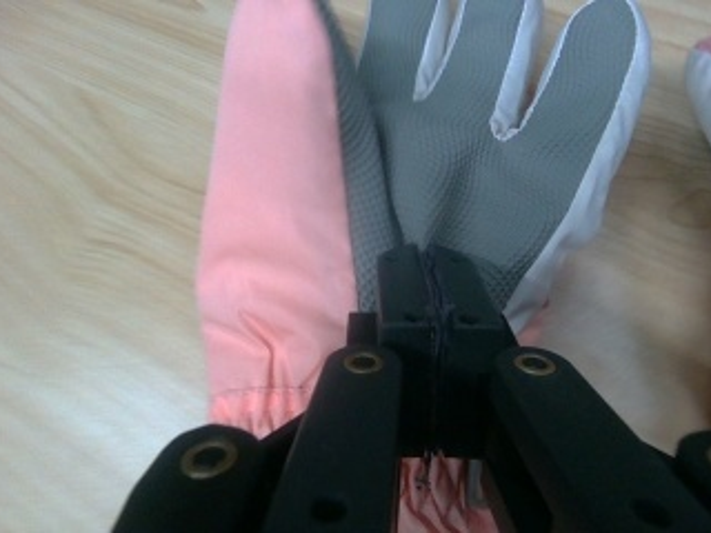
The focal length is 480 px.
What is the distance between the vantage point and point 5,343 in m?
0.17

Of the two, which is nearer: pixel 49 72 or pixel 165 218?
pixel 165 218

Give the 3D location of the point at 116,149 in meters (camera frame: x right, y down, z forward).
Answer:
(-0.094, -0.046, 0.192)

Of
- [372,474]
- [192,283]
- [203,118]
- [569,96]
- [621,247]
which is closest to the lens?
[372,474]

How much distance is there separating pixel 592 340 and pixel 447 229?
0.186ft

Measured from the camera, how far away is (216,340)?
14.6 centimetres

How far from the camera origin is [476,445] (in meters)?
0.08

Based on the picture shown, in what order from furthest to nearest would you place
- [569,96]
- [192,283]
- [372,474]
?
[192,283], [569,96], [372,474]

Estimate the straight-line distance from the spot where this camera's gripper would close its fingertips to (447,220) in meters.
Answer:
0.02

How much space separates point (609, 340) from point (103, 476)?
15.9 centimetres

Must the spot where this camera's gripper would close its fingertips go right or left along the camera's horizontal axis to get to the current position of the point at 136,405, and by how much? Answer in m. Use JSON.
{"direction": "left", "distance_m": 0.083}

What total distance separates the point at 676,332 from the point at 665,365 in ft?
0.03

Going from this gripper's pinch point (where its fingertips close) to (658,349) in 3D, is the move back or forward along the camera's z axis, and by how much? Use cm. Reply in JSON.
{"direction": "forward", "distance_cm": 2.0}

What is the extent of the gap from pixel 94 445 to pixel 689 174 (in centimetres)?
20.6

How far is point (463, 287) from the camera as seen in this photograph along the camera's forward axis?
8.7 centimetres

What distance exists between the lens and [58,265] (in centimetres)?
18.1

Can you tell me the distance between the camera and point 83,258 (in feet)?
0.59

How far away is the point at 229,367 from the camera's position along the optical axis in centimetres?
14.0

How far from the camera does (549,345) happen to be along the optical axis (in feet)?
0.45

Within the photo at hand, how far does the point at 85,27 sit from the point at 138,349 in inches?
5.97

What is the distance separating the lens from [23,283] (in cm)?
18.1

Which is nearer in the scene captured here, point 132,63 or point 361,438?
point 361,438

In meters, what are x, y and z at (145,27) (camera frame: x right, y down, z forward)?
(-0.090, -0.103, 0.210)

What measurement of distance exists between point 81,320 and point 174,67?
0.350ft

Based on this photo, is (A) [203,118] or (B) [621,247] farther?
(A) [203,118]

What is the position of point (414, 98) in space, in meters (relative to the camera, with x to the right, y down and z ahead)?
(0.019, -0.054, 0.155)

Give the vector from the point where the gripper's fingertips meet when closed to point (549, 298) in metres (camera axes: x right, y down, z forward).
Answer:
(0.045, 0.003, 0.030)
